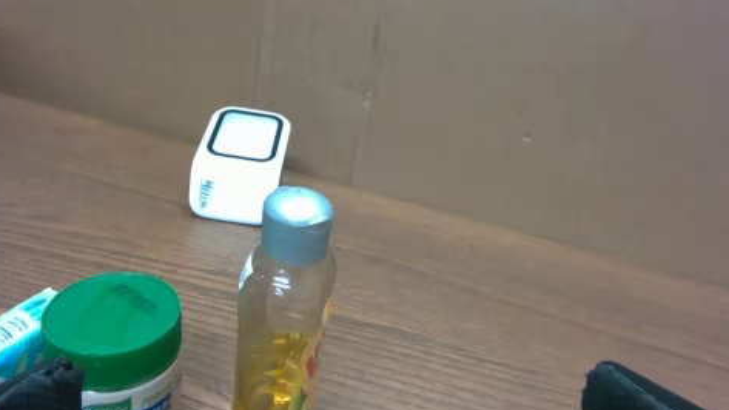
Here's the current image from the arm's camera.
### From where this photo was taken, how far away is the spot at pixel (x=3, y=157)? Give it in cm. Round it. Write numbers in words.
fifty-six centimetres

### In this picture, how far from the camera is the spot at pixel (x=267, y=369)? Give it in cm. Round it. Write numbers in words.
twenty-three centimetres

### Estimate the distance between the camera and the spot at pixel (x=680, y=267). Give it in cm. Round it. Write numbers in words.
fifty-nine centimetres

